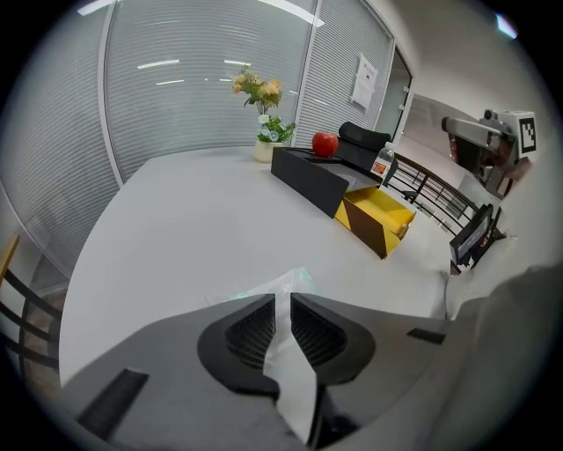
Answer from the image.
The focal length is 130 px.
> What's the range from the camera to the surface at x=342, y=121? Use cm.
About 94.7 centimeters
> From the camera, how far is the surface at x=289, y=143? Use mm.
About 861 millimeters
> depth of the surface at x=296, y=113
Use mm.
About 720 millimeters
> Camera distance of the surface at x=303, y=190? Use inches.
About 11.9 inches
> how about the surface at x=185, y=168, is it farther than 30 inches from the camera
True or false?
False
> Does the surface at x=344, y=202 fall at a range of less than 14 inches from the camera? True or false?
True
